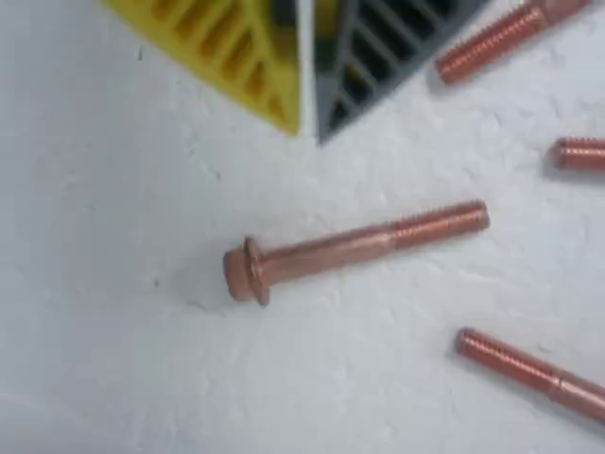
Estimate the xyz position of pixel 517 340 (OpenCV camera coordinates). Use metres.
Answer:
(0.084, 0.044, 0.168)

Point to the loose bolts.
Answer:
(350, 249)

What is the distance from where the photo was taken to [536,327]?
167 mm

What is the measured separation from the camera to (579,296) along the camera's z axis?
6.45 inches

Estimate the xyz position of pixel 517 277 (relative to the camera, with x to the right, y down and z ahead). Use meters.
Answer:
(0.084, 0.020, 0.167)

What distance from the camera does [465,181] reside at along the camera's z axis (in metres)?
0.17

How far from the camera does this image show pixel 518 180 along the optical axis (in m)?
0.16

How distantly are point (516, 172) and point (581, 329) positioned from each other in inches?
2.56

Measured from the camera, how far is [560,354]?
0.542ft

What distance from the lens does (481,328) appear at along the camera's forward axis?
0.558ft

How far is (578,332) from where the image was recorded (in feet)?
0.54

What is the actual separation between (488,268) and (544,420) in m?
0.06

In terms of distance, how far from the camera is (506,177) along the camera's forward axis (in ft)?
0.54
